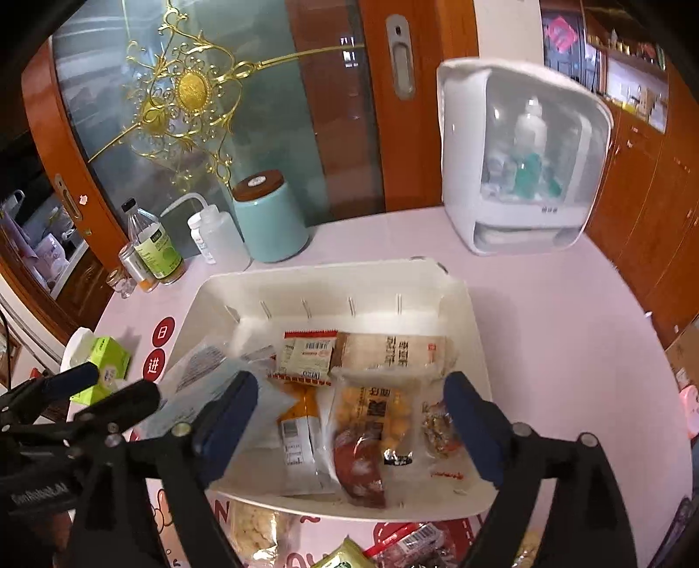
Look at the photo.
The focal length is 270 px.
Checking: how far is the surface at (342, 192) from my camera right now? 51.1 centimeters
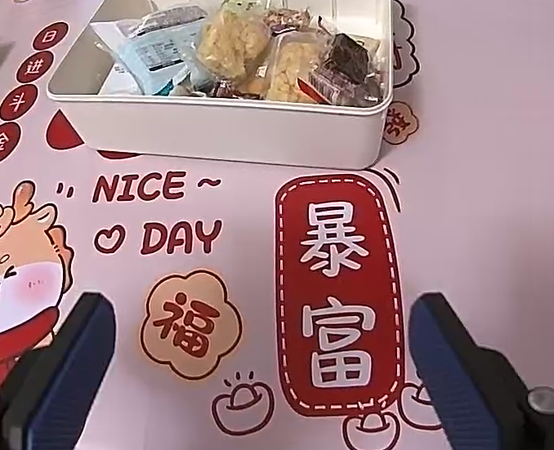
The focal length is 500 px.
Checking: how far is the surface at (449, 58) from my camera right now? 51.6 centimeters
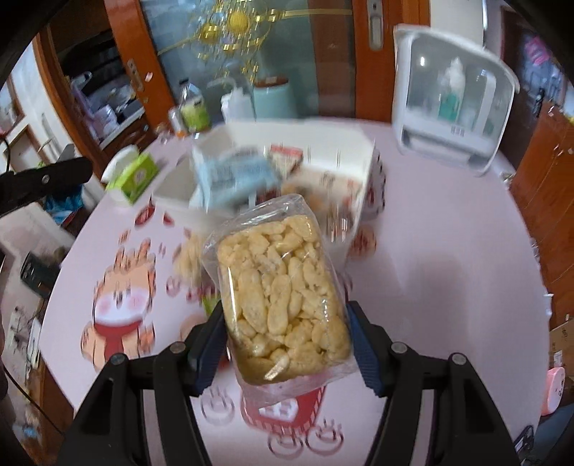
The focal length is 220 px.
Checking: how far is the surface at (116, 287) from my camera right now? 31.9 centimeters
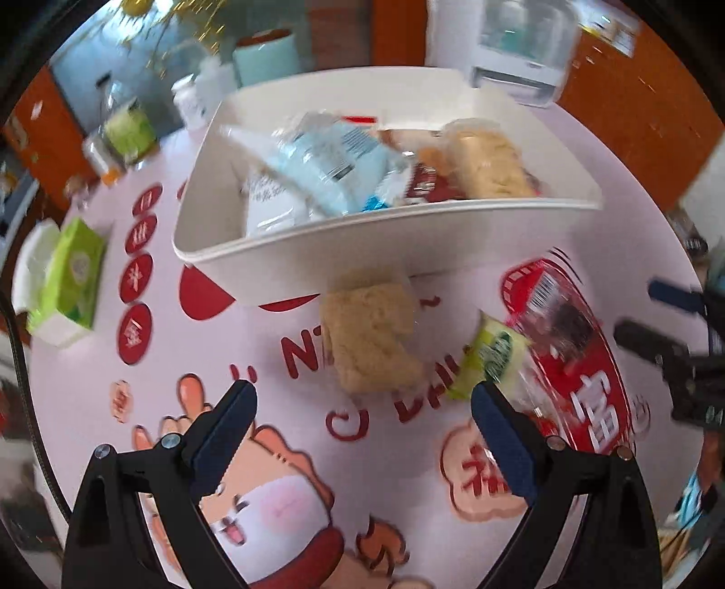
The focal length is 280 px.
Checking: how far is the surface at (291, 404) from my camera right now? 18.3 centimeters
